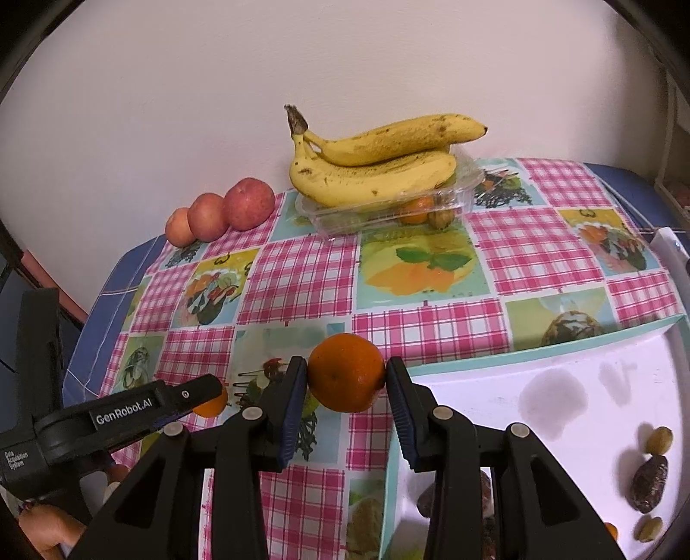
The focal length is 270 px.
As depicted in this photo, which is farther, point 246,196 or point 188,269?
point 188,269

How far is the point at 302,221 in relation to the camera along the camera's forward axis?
33.6cm

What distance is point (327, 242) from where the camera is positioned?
11.60 inches

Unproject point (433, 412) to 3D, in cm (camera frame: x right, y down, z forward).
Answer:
(2.9, 3.7, 7.5)

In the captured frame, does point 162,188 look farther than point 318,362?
Yes

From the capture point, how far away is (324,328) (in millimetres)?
222

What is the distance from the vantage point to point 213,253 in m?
0.36

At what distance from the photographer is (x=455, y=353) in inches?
6.96

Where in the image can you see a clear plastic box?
(467, 178)

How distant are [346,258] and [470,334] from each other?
141 millimetres

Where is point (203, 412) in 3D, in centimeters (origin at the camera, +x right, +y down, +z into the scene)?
(-11.8, 9.8, 18.4)

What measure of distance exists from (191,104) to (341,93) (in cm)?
23.9

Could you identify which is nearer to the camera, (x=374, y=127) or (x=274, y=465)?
(x=274, y=465)

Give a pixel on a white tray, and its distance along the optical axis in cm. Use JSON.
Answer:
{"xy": [560, 366], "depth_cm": 13.9}

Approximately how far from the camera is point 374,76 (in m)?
0.25

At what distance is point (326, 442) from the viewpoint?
0.556 feet

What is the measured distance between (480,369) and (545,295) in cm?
9.2

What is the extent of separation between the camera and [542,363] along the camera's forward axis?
140mm

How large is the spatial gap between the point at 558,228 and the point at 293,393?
294 millimetres

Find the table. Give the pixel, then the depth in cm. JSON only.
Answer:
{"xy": [431, 318], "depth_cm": 19.5}
